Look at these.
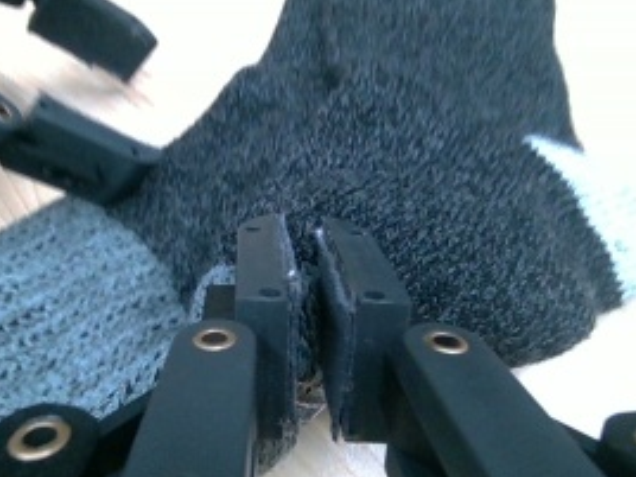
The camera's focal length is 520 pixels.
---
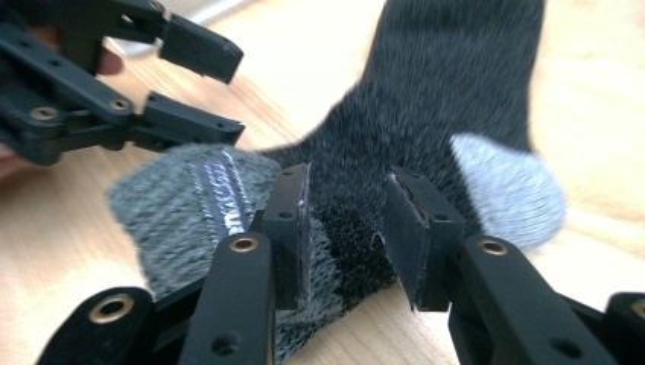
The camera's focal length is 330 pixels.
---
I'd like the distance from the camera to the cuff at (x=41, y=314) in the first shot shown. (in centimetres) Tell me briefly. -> Maybe 11.3 cm.
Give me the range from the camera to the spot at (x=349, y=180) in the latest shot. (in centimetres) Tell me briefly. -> About 17.1 cm from the camera.
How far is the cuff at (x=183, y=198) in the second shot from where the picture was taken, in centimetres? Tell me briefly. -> About 10.6 cm.
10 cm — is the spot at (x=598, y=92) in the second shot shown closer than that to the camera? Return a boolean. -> False
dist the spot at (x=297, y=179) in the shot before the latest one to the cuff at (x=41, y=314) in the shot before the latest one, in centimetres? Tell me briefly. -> Approximately 6.9 cm.
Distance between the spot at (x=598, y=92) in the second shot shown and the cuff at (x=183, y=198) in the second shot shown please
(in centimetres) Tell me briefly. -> About 23.6 cm apart.
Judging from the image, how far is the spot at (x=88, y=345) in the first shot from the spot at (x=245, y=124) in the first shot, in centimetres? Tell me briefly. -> Around 8.6 cm, point to point.
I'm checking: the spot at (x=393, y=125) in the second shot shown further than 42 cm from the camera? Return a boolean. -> False
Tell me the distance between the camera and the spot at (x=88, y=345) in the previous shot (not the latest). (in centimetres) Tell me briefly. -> Somewhere near 11.1 cm.
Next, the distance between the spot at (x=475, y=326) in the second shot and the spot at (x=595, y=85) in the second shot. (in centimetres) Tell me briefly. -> That's roughly 20.8 cm.
